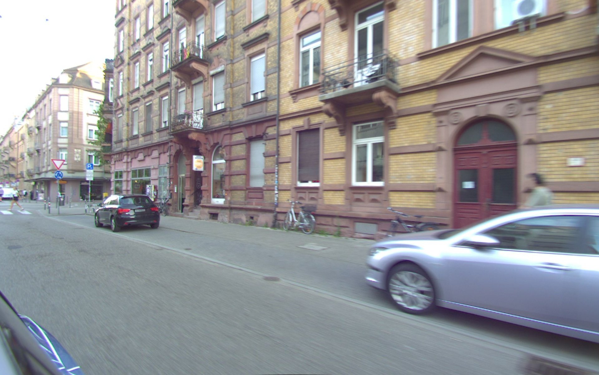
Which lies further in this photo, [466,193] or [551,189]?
[466,193]

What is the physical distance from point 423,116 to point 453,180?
1.89m

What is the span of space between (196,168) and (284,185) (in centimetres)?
578

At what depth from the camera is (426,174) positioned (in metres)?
8.67

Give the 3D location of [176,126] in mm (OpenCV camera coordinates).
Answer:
(-6225, -3075, 16330)

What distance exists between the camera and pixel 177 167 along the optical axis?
742 inches

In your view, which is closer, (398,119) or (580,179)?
(580,179)

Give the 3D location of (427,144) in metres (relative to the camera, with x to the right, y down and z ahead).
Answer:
(3.65, -1.11, 8.56)

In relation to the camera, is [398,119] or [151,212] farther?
[151,212]

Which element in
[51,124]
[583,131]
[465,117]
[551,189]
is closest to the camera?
[551,189]

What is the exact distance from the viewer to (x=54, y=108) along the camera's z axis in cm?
4226

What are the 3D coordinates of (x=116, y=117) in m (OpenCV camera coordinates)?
(-14.55, -5.48, 25.36)

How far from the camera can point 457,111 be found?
8078 mm

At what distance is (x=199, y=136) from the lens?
625 inches

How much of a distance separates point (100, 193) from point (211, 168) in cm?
4467

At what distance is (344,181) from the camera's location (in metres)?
10.5

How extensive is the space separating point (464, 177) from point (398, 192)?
68.2 inches

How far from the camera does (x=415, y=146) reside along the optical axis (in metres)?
8.83

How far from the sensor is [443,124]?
8.31 metres

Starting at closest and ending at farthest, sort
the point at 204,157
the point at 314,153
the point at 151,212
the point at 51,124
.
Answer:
the point at 314,153 < the point at 151,212 < the point at 204,157 < the point at 51,124

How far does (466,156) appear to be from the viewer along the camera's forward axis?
8.22 meters

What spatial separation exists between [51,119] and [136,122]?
30715mm

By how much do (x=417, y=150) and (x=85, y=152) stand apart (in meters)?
47.7
